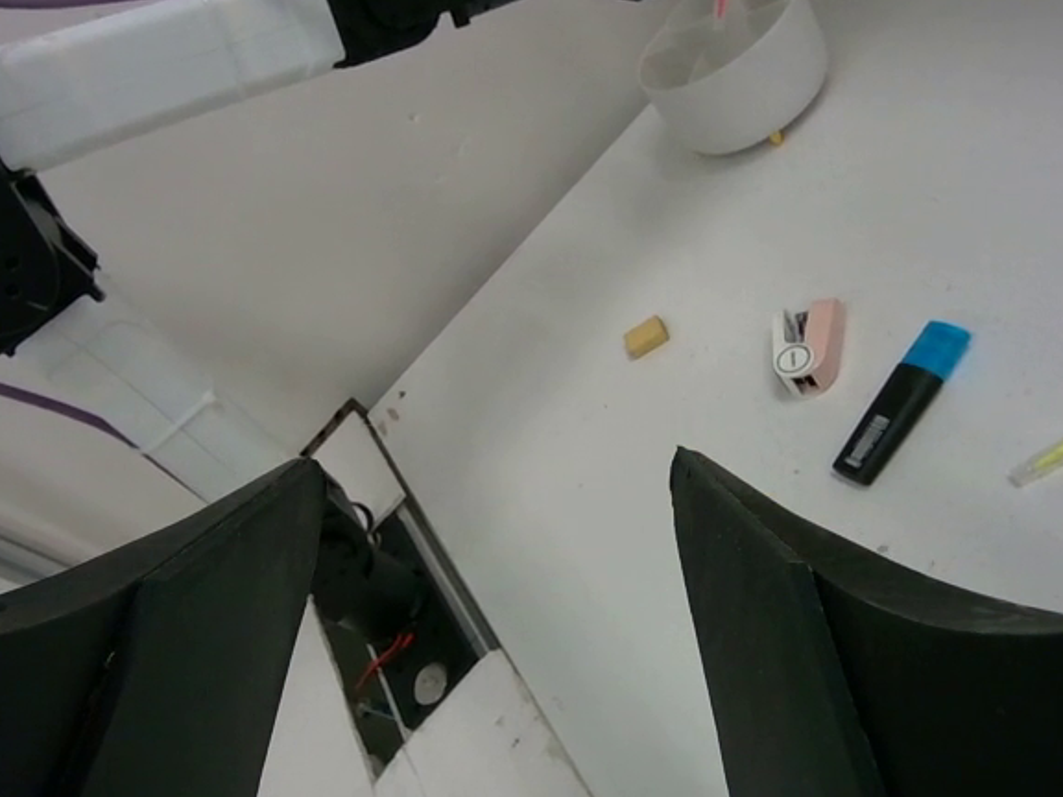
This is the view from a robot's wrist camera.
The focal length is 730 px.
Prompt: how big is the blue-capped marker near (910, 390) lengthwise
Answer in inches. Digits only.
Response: 4.2

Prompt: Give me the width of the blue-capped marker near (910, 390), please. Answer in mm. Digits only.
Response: 24

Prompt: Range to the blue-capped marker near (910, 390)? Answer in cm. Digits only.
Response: 40.3

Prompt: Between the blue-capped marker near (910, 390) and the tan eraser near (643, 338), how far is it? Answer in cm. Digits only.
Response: 21.4

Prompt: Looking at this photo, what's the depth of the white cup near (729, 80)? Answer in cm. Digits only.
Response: 57.6

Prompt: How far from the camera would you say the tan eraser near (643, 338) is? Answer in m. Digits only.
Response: 0.576

